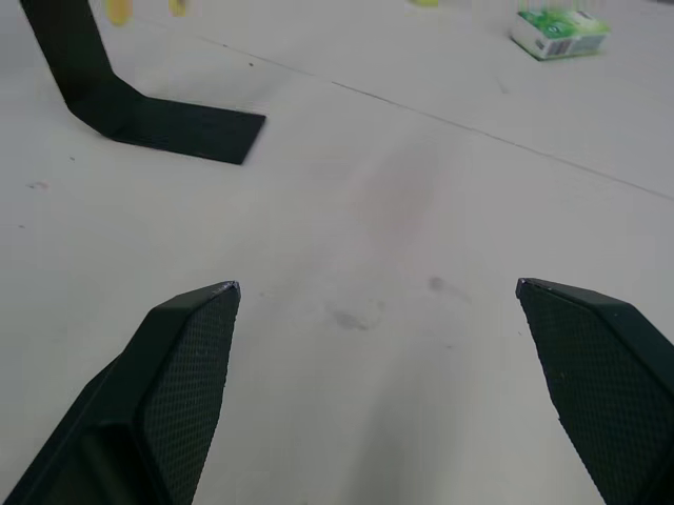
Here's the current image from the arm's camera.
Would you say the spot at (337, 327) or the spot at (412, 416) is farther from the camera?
the spot at (337, 327)

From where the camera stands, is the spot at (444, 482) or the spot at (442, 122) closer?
the spot at (444, 482)

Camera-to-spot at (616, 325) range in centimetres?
7.0cm

